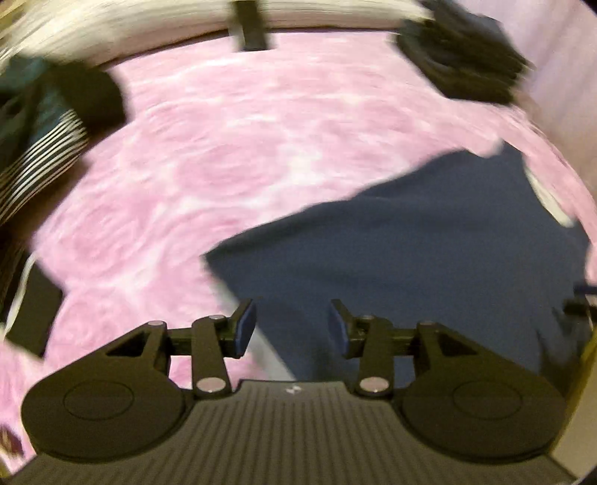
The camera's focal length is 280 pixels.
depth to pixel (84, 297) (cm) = 21.0
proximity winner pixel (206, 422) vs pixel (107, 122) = pixel (206, 422)
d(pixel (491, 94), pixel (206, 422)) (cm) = 82.3
